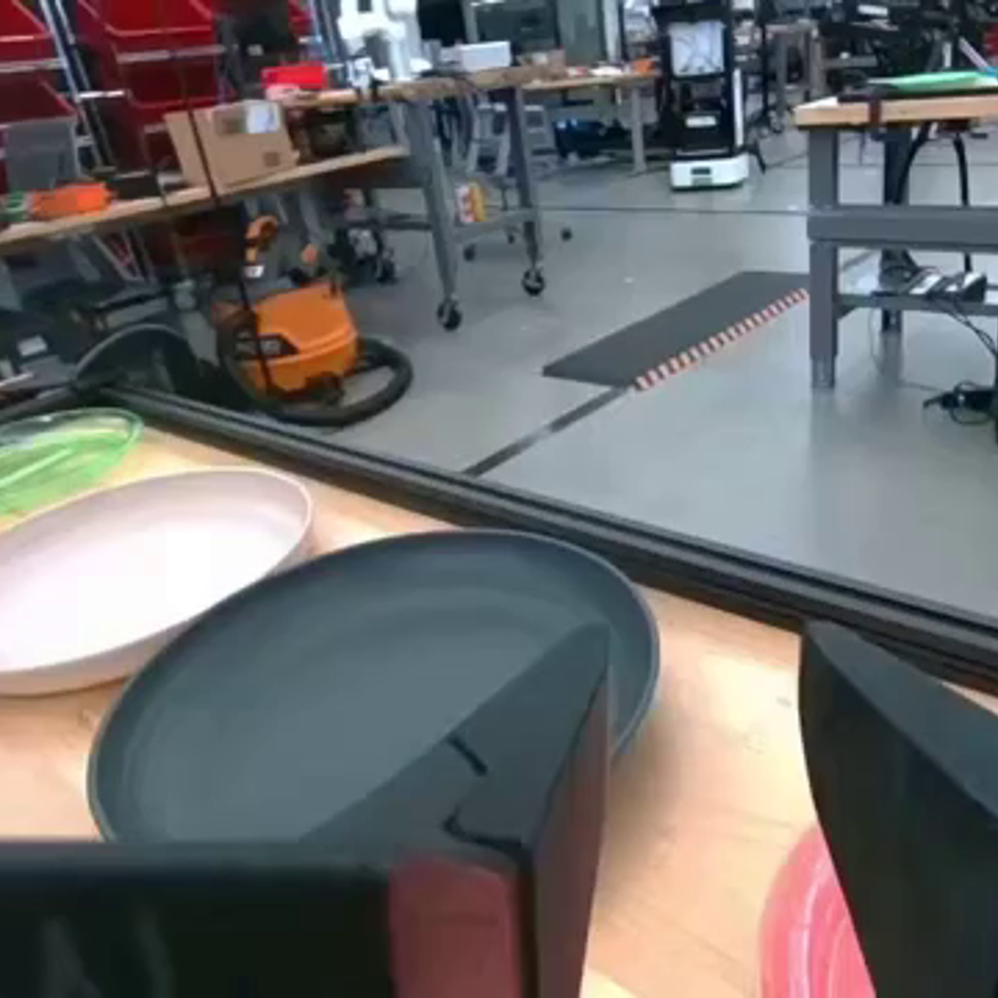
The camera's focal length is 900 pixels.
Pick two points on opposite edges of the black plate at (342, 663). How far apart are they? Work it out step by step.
Actual span: about 19.5 cm
Opposite edges: (92, 757), (645, 604)
Span in the image = sqrt((645 - 92)^2 + (757 - 604)^2) = 574 px
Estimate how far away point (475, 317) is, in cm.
389.2
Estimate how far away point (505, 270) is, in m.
4.586
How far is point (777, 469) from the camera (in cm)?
237.9
